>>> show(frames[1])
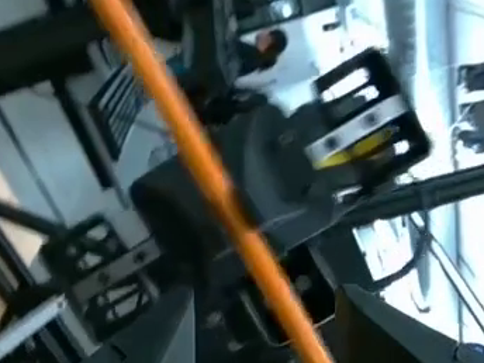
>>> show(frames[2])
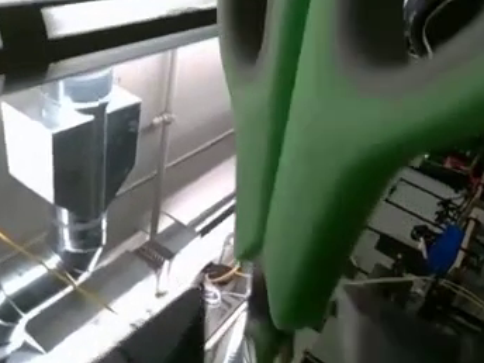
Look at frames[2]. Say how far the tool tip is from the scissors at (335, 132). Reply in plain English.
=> I estimate 6 cm.
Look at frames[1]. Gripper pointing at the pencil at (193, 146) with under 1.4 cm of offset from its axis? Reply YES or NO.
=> NO
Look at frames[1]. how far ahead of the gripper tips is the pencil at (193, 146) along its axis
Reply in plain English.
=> 5 cm along the approach axis.
